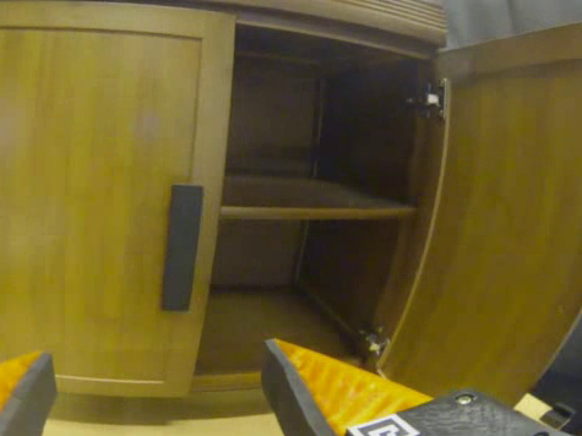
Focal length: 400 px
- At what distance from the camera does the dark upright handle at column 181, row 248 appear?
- roughly 37.2 centimeters
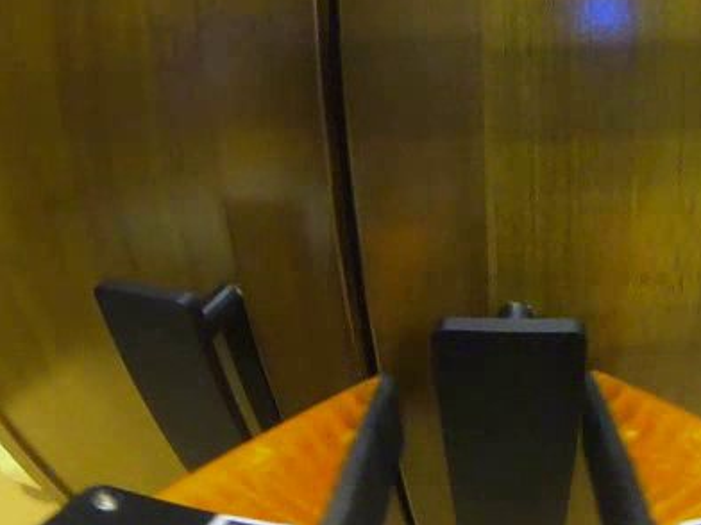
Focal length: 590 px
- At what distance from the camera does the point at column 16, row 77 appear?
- roughly 15.8 centimeters
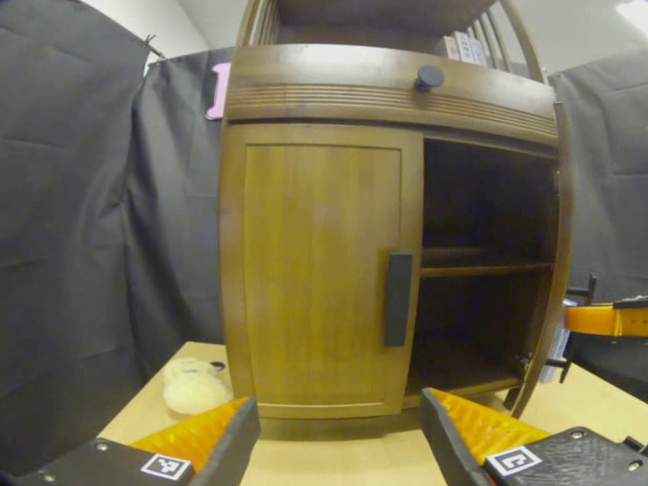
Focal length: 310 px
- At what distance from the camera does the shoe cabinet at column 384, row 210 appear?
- roughly 41.9 centimeters
